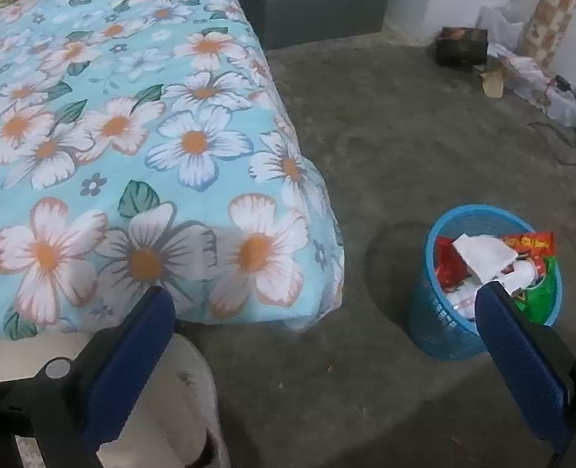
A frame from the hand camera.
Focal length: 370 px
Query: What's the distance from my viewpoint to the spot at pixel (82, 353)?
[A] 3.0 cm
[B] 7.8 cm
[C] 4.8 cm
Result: [B]
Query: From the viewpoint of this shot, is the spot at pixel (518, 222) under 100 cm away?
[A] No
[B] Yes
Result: [B]
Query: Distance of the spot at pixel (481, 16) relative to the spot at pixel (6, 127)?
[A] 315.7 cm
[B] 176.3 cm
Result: [B]
